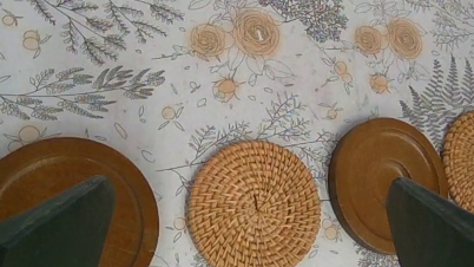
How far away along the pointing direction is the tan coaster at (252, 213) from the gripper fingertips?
Close to 7.9 cm.
